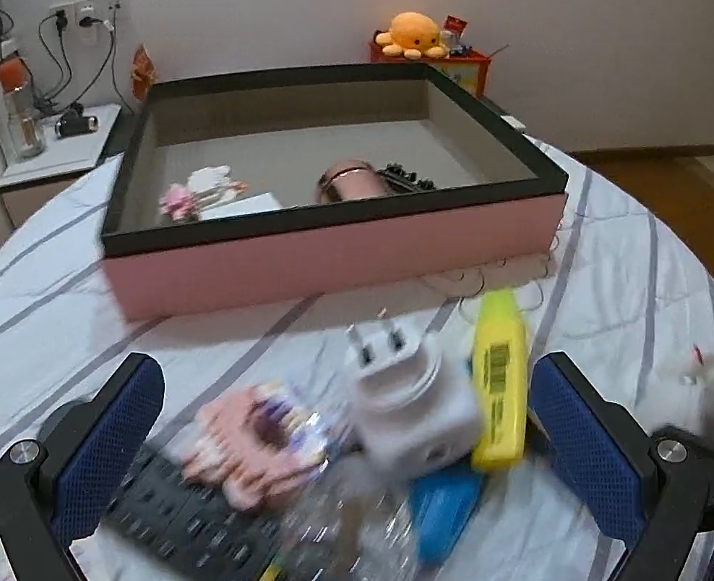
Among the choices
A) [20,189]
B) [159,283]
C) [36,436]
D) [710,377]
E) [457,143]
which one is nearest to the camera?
[710,377]

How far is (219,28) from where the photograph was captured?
1079 mm

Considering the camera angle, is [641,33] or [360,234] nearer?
[360,234]

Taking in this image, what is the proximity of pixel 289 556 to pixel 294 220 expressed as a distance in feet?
0.51

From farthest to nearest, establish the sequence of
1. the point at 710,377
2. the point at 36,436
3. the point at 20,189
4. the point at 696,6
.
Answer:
the point at 696,6 > the point at 20,189 > the point at 36,436 > the point at 710,377

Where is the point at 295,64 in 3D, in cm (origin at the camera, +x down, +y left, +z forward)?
(-68.8, 18.7, 123.2)

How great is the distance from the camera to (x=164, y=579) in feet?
0.45

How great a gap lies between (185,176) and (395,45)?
3.299 feet

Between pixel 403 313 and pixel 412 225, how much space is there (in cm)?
4.9

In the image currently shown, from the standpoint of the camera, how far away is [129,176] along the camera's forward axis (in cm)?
26.0

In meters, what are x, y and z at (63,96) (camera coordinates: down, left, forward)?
(-0.556, 0.895, 1.041)

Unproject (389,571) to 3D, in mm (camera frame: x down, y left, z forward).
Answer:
(110, -13, 149)

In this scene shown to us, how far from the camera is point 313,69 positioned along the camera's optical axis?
38.4cm

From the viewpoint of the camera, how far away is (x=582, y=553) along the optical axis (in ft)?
0.49

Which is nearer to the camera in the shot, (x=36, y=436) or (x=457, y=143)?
(x=36, y=436)

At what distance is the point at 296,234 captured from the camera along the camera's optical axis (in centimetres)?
22.5

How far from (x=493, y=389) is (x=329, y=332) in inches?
3.64

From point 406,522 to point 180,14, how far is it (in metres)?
1.32

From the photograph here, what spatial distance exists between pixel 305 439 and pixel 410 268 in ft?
0.42

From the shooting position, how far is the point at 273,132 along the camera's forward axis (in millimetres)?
395

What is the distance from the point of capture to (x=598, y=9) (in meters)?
1.34

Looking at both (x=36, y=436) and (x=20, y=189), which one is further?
(x=20, y=189)

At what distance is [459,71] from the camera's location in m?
1.17
